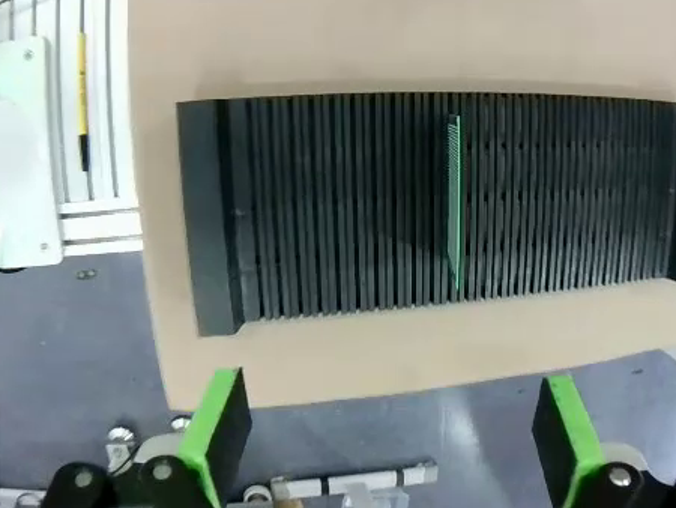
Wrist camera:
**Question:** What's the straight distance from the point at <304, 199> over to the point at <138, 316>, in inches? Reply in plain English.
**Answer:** A straight line from the point at <304, 199> to the point at <138, 316> would be 43.4 in long.

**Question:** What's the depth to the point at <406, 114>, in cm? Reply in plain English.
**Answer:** Relative to the camera, the point at <406, 114> sits at a depth of 41.0 cm.

